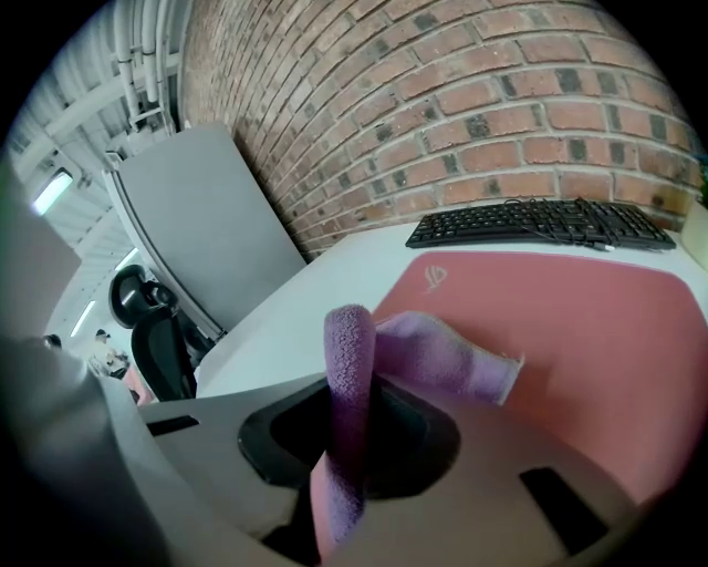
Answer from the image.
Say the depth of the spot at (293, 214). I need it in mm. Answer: 715 mm
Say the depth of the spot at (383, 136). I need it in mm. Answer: 294 mm
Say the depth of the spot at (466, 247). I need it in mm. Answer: 213 mm
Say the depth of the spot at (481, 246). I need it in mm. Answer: 198 mm
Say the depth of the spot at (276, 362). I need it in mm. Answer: 203 mm
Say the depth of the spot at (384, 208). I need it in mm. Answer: 429 mm
